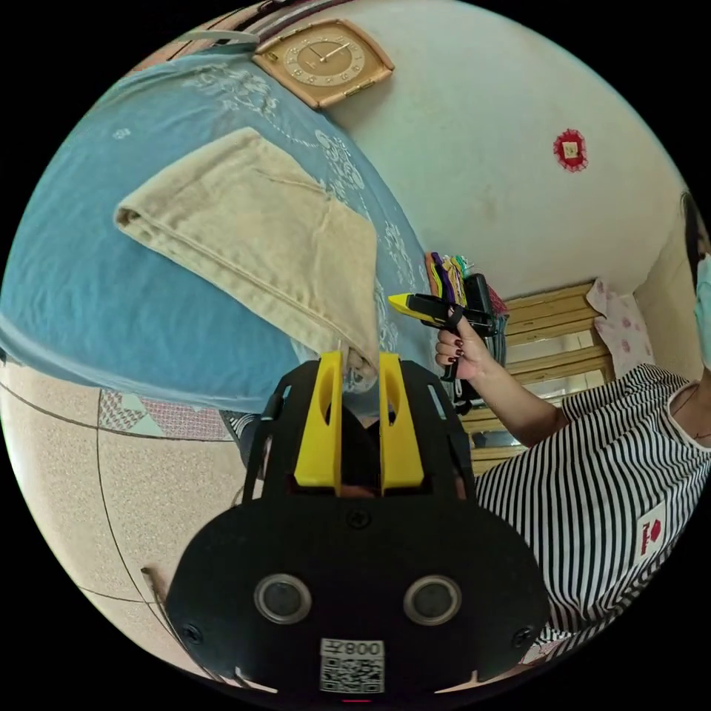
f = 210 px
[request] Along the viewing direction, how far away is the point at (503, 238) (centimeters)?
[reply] Around 115.9 centimeters.
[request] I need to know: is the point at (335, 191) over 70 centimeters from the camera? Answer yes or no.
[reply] No.
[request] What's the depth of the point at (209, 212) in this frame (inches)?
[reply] Around 5.9 inches.
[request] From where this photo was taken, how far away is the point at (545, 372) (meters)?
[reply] Around 1.580 meters.
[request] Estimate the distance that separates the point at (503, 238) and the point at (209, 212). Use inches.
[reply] Around 69.4 inches.
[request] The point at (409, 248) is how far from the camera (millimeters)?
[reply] Around 986 millimeters.
